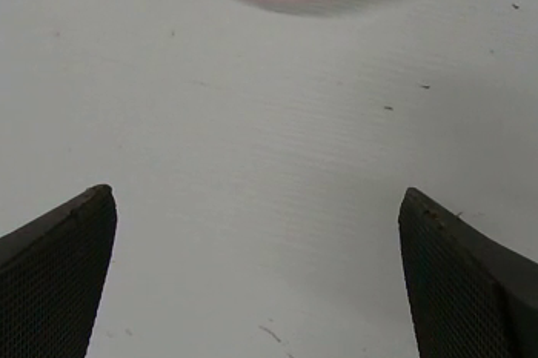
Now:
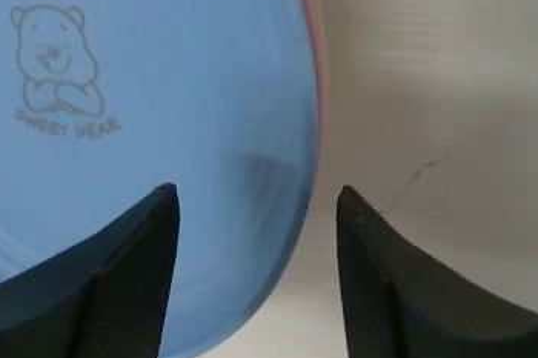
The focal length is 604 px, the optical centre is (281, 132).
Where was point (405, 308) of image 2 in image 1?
on the gripper
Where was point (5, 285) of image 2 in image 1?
on the gripper
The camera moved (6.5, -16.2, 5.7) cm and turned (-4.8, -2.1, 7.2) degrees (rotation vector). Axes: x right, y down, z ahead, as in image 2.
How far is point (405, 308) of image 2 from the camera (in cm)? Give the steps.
In image 1: it moves with the camera, so can't triangulate
Depth by eye ≈ 7.6 cm
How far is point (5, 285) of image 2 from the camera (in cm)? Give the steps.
In image 1: it moves with the camera, so can't triangulate
Depth by eye ≈ 8.5 cm
